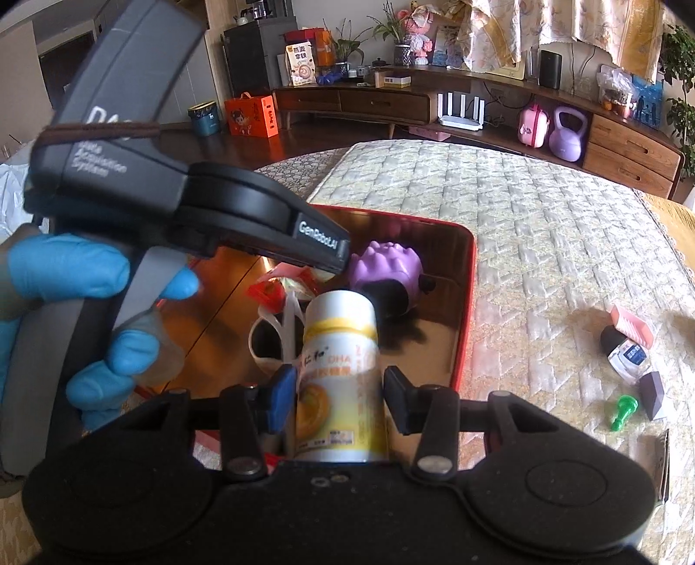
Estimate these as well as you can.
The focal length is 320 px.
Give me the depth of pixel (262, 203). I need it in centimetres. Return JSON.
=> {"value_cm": 9.7}
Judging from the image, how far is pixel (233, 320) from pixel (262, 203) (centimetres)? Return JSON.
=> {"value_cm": 17.1}
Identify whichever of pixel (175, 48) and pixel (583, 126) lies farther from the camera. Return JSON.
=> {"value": "pixel (583, 126)"}
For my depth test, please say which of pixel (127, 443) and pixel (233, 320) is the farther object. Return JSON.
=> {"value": "pixel (233, 320)"}
